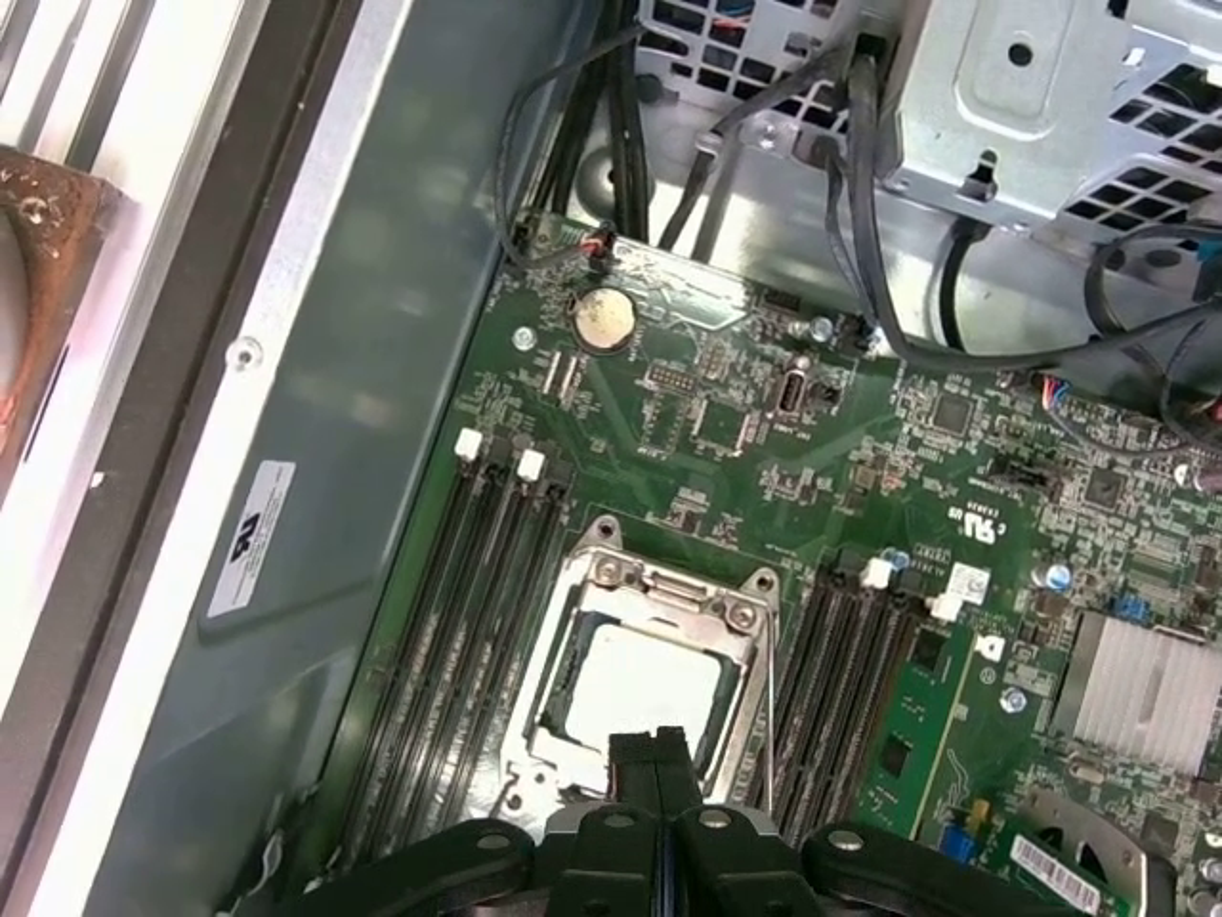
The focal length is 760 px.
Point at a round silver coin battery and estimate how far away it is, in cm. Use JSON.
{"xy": [606, 318], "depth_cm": 25.1}
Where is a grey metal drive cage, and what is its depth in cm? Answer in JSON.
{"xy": [1070, 98], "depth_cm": 17.9}
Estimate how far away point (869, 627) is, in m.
0.25
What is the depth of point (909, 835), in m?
0.22
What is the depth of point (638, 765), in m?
0.14
